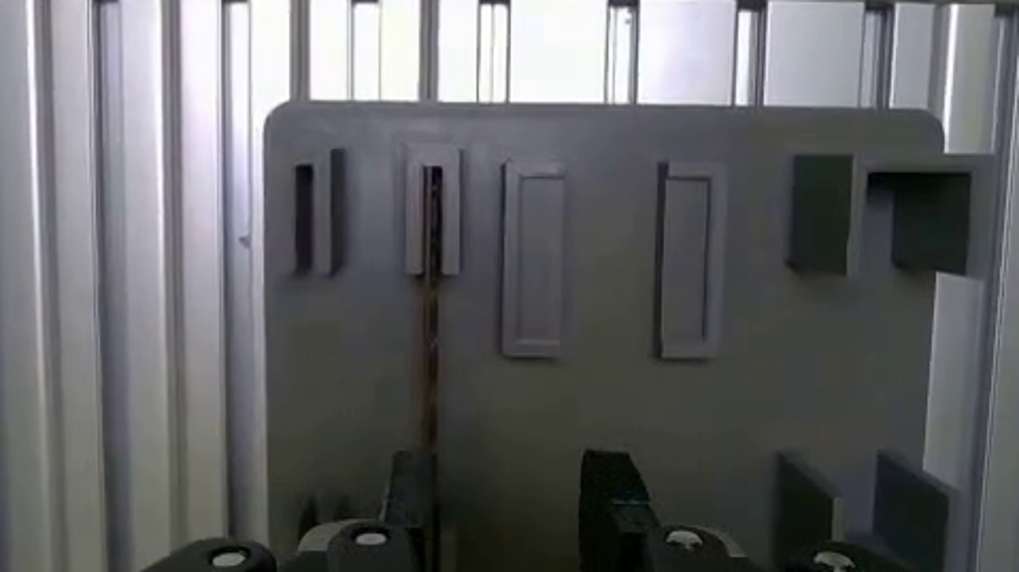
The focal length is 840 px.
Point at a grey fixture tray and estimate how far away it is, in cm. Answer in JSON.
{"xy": [690, 292], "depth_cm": 25.0}
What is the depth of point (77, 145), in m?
0.261
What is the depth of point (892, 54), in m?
0.258
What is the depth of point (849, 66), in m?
0.257
